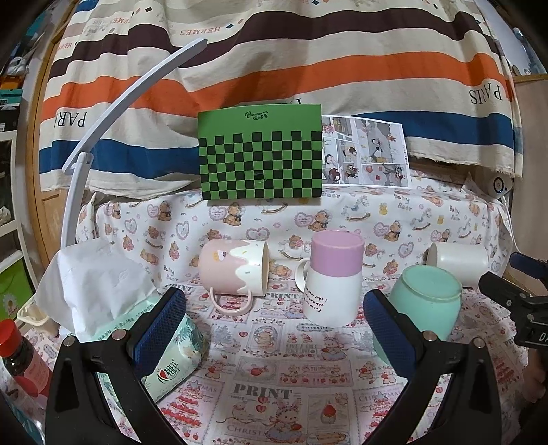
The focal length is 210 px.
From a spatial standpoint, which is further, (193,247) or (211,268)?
(193,247)

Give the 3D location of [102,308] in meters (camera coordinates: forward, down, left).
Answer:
(0.133, 0.072, 0.152)

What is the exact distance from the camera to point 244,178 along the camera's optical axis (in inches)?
11.09

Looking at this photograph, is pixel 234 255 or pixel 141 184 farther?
pixel 141 184

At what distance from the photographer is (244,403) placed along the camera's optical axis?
0.445 ft

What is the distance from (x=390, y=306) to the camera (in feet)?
0.272

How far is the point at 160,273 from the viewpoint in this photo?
0.358 meters

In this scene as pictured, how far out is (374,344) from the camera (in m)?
0.190

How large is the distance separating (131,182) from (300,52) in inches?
16.42

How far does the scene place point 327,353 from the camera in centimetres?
19.2

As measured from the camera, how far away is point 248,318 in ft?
0.835

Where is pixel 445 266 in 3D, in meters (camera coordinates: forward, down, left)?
(0.250, 0.061, -0.277)

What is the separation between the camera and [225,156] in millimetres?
272

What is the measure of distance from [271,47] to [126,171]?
34.1 centimetres

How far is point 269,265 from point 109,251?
0.795 ft

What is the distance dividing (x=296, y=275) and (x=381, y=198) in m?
0.180

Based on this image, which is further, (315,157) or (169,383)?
(315,157)

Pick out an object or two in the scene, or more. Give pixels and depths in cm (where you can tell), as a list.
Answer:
- red-capped bottle (21, 360)
- green checkered box (259, 152): 26.8 cm
- tissue pack (102, 298): 13.7 cm
- pink-and-white cup (334, 277): 21.8 cm
